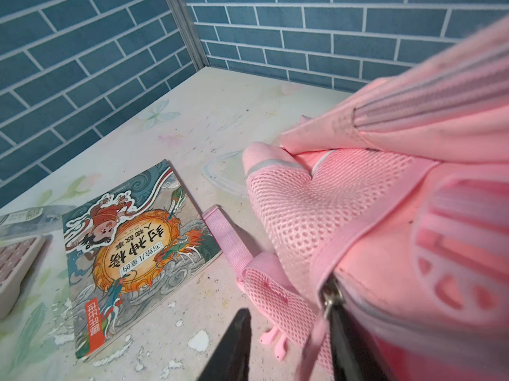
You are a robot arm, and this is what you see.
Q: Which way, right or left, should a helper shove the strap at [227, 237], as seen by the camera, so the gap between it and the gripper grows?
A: left
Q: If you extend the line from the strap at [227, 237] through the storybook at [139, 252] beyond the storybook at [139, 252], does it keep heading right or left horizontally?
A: left
